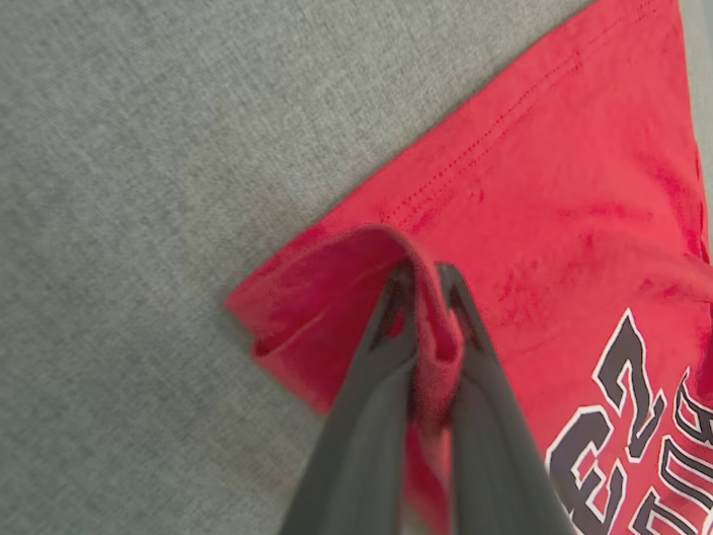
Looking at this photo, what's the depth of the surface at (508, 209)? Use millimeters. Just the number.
169
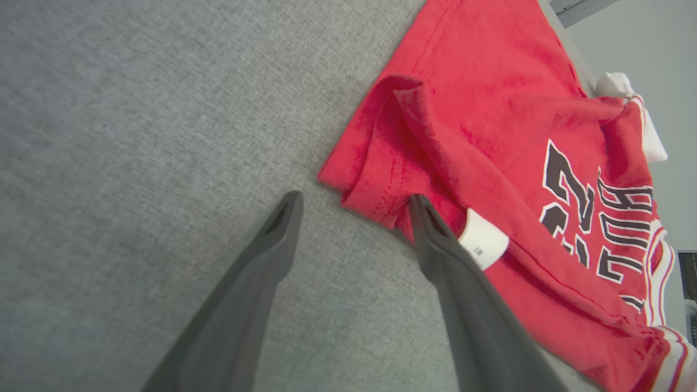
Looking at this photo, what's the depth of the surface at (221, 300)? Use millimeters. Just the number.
62
